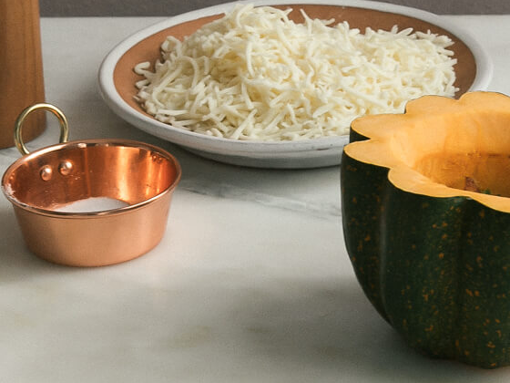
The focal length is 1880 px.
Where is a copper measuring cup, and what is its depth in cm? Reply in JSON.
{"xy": [89, 196], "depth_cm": 88.3}
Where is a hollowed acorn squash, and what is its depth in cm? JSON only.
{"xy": [486, 222], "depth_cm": 73.9}
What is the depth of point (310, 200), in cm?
90.1
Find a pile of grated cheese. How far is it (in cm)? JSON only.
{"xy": [290, 75], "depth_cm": 92.9}
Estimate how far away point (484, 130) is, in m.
0.816
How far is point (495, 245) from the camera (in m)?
0.738
